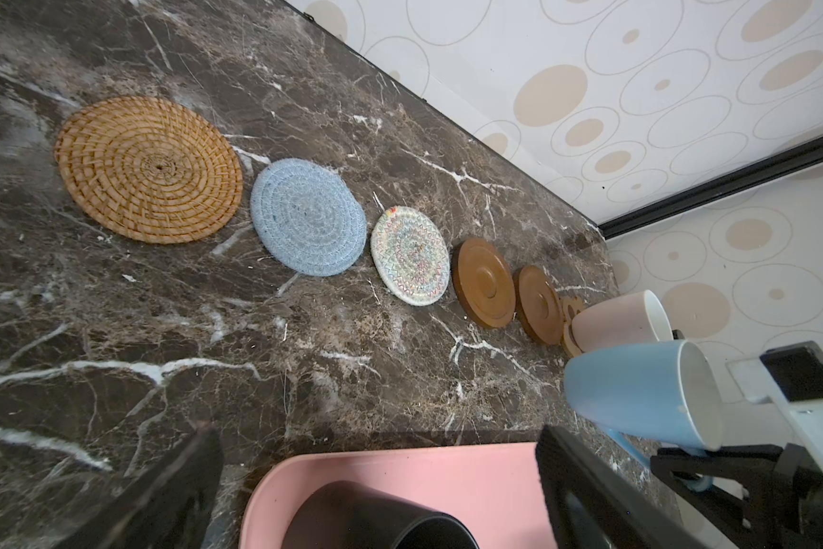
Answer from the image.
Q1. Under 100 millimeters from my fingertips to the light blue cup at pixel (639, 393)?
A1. no

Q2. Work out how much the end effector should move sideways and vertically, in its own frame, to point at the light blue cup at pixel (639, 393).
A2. right by 226 millimeters, then down by 129 millimeters

